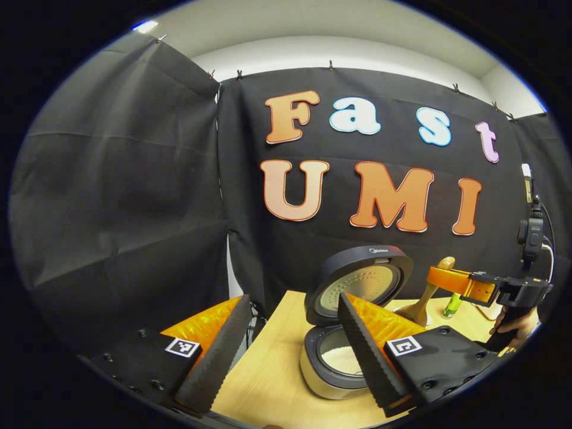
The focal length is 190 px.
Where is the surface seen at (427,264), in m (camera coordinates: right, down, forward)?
(0.678, 0.272, 0.700)

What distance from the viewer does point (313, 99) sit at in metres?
0.78

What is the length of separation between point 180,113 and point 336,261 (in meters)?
0.90

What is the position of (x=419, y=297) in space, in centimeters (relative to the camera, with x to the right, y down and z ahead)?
(68.4, 48.2, 71.0)

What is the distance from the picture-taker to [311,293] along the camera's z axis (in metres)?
0.33

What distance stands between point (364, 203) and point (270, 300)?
34.09 inches

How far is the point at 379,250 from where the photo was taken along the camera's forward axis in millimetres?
304

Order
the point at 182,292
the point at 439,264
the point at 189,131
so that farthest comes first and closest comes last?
the point at 189,131 > the point at 182,292 > the point at 439,264

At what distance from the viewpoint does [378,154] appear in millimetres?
729

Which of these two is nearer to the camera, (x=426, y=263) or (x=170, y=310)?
(x=170, y=310)

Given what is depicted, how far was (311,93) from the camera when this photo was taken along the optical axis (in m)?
0.78

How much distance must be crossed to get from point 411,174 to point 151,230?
3.484ft

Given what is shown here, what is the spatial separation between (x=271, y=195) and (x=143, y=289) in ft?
2.39

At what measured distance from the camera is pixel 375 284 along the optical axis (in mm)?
355

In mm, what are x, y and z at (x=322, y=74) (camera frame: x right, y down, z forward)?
(188, -863, 748)

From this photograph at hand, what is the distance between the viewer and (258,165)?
930 millimetres

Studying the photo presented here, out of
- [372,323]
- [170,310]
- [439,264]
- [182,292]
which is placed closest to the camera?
[372,323]

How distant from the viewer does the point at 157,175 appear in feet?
1.90

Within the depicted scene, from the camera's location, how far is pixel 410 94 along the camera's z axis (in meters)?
0.62

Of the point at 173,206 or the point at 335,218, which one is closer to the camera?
the point at 173,206

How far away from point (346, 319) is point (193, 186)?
84.3 cm

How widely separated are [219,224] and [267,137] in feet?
1.81

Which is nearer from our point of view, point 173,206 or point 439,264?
point 439,264
